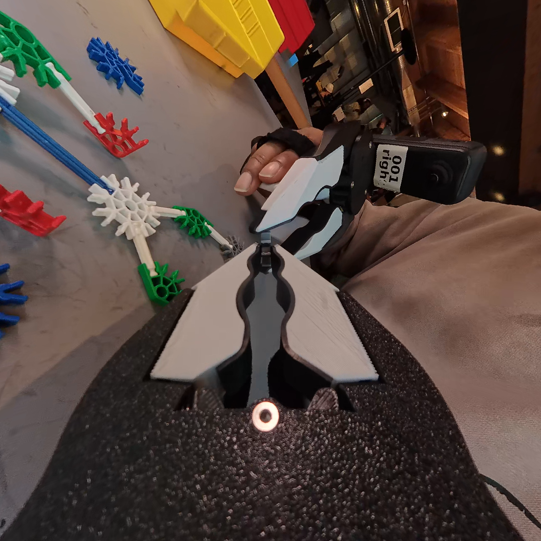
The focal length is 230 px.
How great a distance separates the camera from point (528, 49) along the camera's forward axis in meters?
2.612

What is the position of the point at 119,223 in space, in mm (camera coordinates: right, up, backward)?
(-89, 28, -135)

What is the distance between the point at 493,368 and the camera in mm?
191

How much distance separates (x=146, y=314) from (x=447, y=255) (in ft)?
1.080

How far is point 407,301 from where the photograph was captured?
26.2 cm

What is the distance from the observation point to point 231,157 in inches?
11.51

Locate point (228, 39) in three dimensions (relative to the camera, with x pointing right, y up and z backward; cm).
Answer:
(-5.6, 31.1, -30.9)

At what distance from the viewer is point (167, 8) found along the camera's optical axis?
25.7cm

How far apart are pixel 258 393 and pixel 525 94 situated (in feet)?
15.785

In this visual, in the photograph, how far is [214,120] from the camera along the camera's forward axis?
0.952ft

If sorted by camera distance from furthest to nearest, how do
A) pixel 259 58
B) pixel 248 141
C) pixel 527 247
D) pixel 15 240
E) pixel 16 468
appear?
pixel 259 58 > pixel 248 141 > pixel 527 247 > pixel 15 240 > pixel 16 468

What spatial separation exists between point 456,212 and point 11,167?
17.25 inches

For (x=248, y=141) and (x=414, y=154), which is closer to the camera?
(x=414, y=154)

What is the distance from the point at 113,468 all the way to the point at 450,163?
0.785ft

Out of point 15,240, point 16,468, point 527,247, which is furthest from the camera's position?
point 527,247

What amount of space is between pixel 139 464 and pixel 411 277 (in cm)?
31.2

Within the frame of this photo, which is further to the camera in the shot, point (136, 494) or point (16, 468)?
point (16, 468)

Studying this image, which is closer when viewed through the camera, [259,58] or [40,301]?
[40,301]

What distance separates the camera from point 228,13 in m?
0.390

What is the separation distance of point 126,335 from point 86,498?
86mm

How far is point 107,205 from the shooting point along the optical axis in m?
0.127

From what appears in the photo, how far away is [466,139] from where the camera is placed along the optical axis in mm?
4619

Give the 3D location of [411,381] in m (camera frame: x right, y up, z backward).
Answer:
(0.039, -0.031, -0.064)
